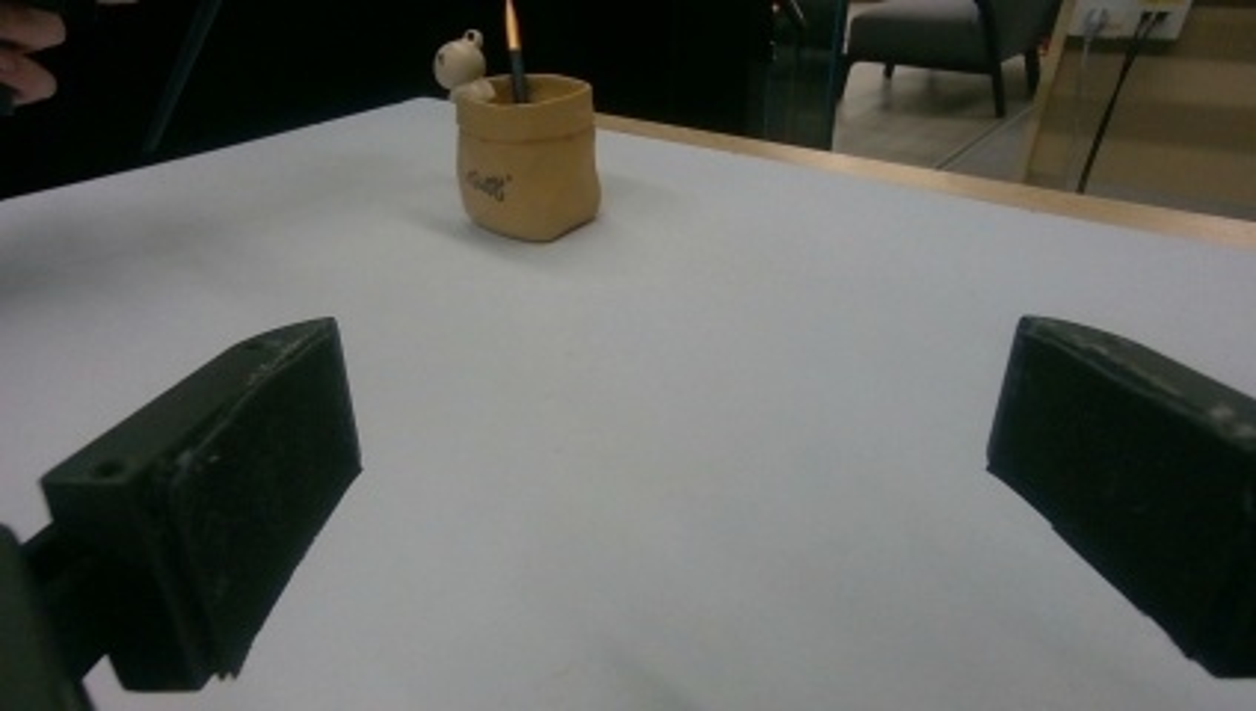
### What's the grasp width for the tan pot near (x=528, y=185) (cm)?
roughly 7.7 centimetres

